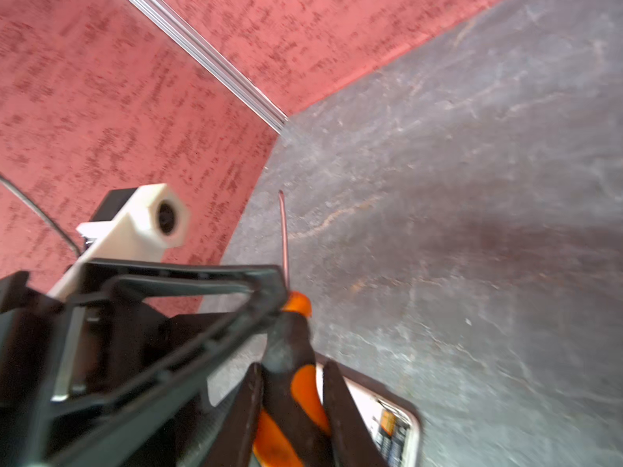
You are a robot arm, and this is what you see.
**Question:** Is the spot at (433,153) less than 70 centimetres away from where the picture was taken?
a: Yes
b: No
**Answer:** a

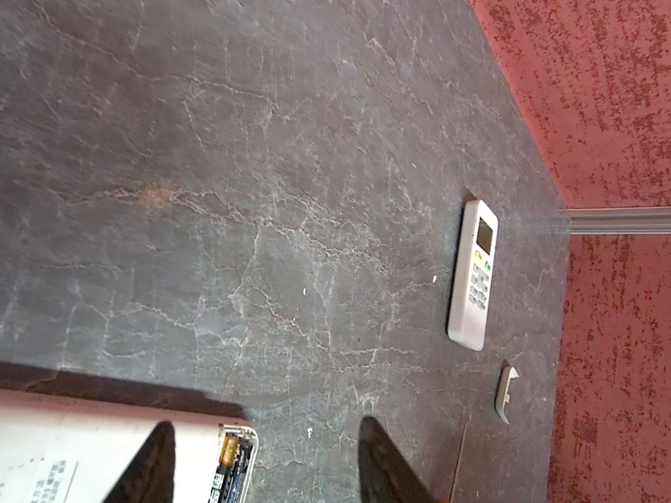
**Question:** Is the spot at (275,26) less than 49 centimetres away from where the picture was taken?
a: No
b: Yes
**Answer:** b

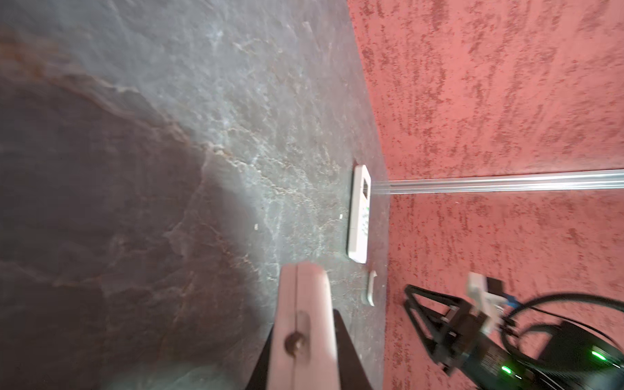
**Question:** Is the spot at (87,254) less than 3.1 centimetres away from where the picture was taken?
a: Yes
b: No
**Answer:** b

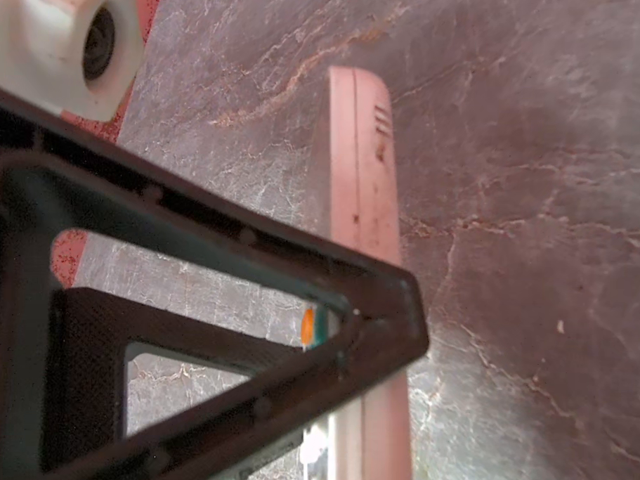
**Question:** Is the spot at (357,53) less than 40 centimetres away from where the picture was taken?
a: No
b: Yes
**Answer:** b

